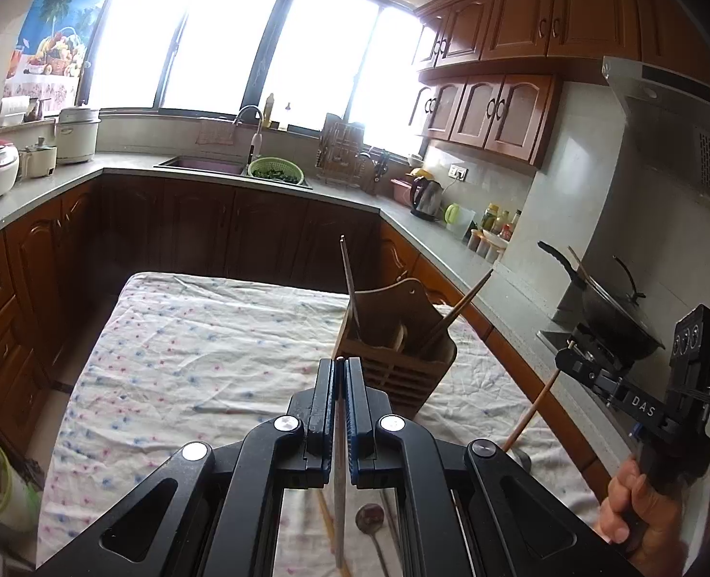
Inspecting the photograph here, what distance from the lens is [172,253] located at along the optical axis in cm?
129.0

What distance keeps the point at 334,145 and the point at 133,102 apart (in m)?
1.50

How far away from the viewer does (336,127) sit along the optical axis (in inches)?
62.80

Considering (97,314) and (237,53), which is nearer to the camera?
(97,314)

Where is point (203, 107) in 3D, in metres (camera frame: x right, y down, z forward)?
(-1.002, -1.241, 1.552)

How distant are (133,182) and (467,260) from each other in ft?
4.99

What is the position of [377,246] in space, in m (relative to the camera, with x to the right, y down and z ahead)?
(0.111, -0.206, 1.462)

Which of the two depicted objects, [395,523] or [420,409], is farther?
[420,409]

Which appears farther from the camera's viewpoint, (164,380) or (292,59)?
(292,59)

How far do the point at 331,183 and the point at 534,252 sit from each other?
1210mm

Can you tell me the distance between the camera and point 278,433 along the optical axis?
0.07 m

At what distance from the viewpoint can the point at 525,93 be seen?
0.91m

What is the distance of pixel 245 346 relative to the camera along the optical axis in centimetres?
43.5

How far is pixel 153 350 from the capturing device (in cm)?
35.6

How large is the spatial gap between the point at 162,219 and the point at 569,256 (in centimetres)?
170.4

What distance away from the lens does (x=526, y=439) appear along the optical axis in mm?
417

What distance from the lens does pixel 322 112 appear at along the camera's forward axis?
1812mm
